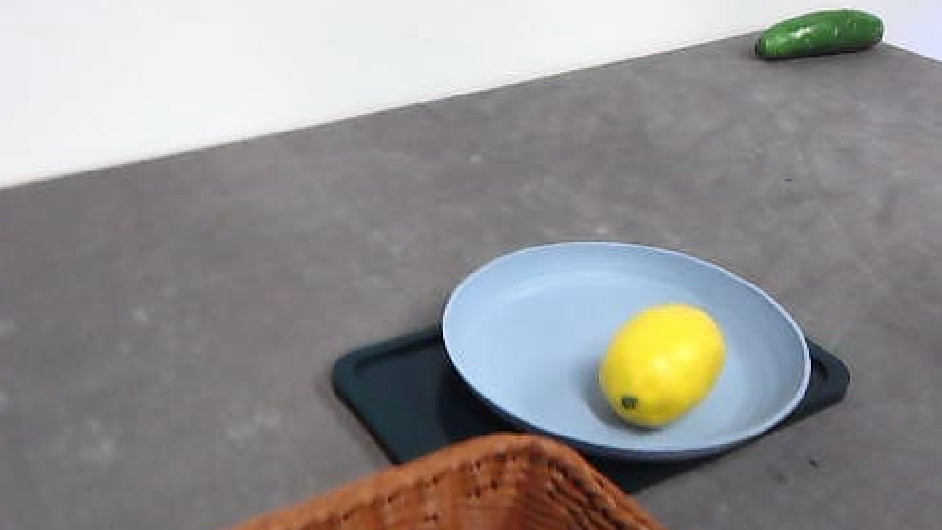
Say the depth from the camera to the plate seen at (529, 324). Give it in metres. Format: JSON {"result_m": 0.553}
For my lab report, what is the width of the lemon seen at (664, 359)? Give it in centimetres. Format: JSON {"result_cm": 7.4}
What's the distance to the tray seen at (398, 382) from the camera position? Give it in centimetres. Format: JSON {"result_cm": 51.0}
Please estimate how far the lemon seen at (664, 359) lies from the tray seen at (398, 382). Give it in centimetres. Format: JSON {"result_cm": 14.8}
